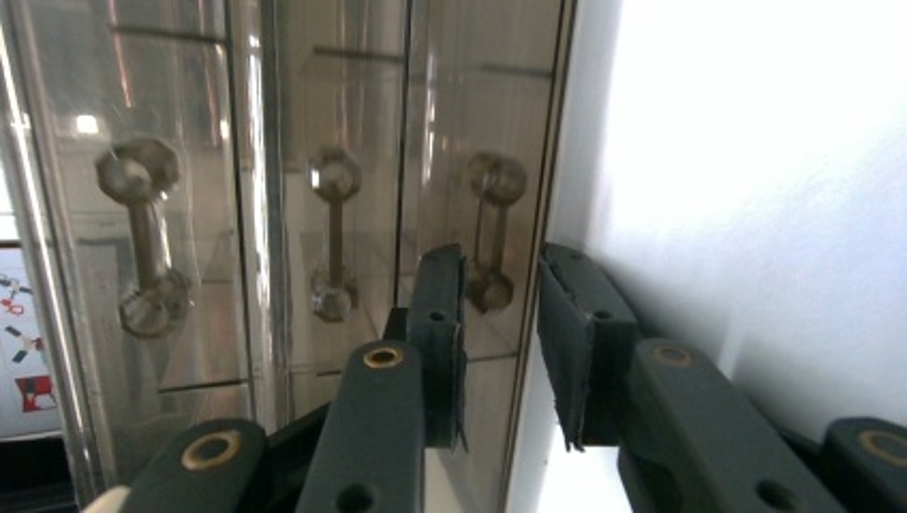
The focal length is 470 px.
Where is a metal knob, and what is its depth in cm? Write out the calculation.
Location: (137, 167)
Endpoints: (132, 139), (164, 333)
Size in pixels = √((164 − 132)² + (333 − 139)²) = 197 px
Actual size ≈ 3.2 cm
Distance = focal length × actual size / size in pixels = 470 × 3.2 / 197 = 7.6 cm
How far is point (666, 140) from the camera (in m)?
0.08
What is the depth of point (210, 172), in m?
0.07
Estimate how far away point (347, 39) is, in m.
0.08
